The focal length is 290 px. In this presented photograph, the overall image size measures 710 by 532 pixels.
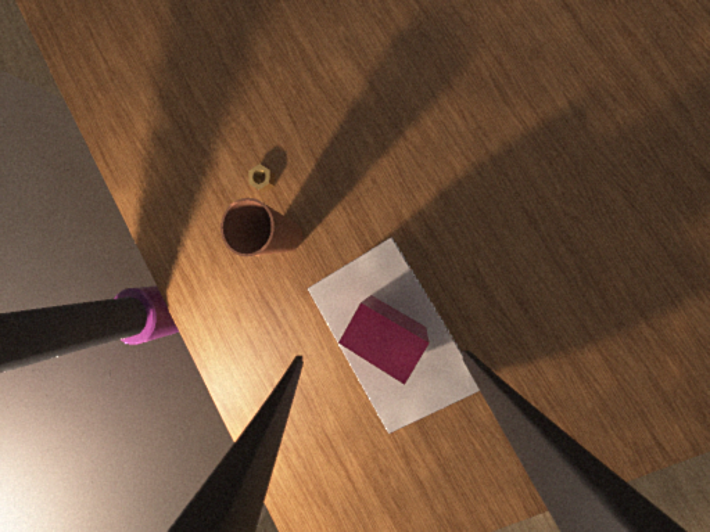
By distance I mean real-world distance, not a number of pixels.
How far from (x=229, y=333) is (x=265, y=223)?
183mm

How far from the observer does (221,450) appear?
708 mm

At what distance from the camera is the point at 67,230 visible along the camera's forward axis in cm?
66.0

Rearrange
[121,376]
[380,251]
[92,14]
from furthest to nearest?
[121,376] > [92,14] > [380,251]

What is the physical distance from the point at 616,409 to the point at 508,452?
0.14 m

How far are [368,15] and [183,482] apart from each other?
902 millimetres

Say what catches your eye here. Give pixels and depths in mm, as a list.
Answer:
- cup (254, 229): 376 mm
- box (408, 298): 298 mm
- nut (257, 176): 423 mm
- block (386, 338): 241 mm

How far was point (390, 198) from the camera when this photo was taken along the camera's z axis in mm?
391

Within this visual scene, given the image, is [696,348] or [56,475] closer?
[696,348]

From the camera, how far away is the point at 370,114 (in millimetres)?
395

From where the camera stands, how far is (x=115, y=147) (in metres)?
0.48

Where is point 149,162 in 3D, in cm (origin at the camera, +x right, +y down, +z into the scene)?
(-33.5, -16.8, 46.8)

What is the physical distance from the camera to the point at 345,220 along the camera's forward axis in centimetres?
40.3

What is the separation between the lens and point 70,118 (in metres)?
0.84

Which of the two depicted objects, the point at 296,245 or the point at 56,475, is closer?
the point at 296,245

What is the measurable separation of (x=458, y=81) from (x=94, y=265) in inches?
32.99

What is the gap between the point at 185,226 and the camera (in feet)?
1.49

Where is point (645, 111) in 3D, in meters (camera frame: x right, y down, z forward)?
(0.336, -0.179, 0.332)
